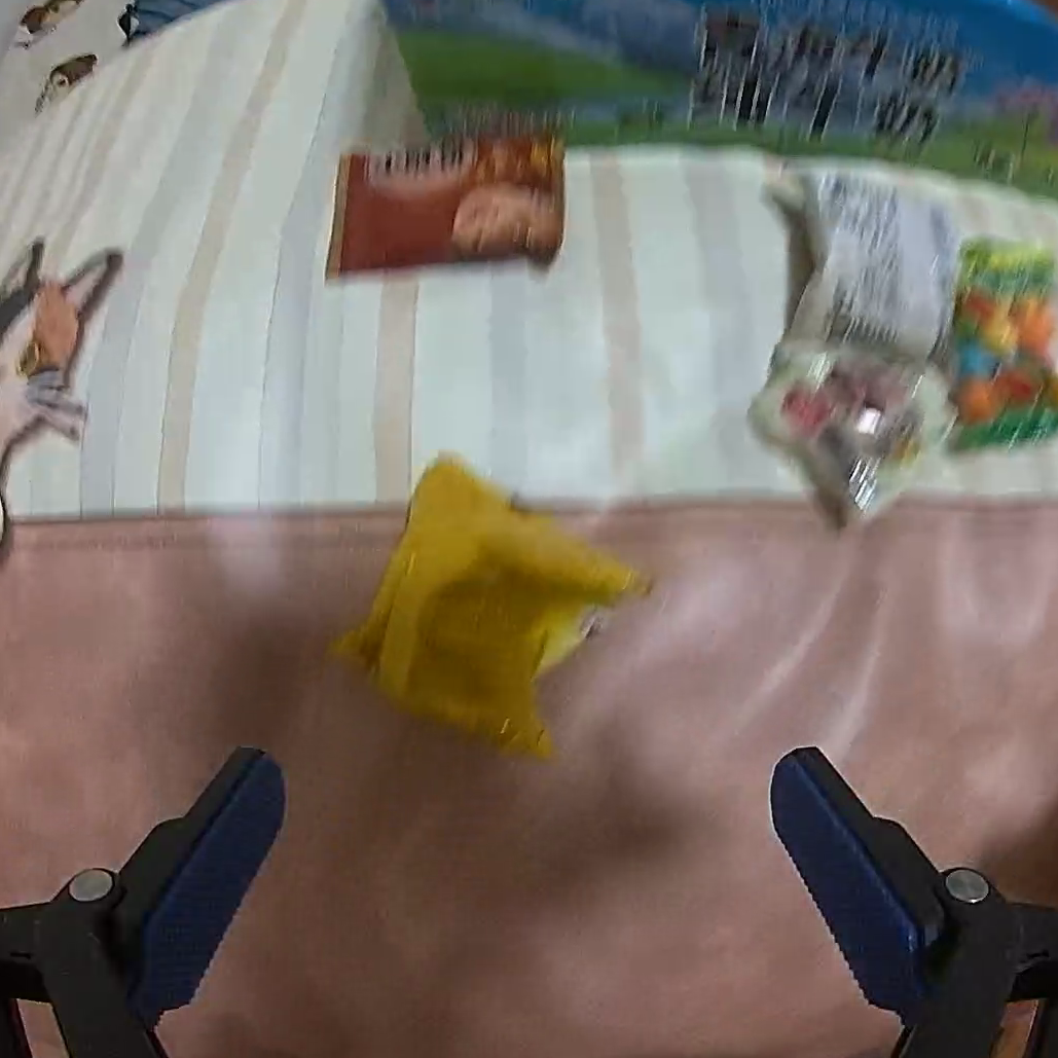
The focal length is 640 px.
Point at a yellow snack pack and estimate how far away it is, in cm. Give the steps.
Position in the image: (480, 614)
Edges: (424, 718), (544, 515)
Span in the image = sqrt((544 - 424)^2 + (718 - 515)^2) = 236 px
True span: about 7.3 cm
Depth = focal length * true span / span in the image = 640 * 7.3 / 236 = 19.8 cm
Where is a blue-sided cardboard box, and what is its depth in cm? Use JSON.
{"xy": [748, 69], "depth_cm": 17.0}
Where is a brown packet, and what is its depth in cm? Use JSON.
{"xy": [449, 203], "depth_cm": 21.2}
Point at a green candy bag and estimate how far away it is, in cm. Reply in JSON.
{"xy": [1010, 347], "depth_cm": 18.7}
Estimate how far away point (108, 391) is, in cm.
21.3
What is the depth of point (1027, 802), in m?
0.175
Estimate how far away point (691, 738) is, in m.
0.190
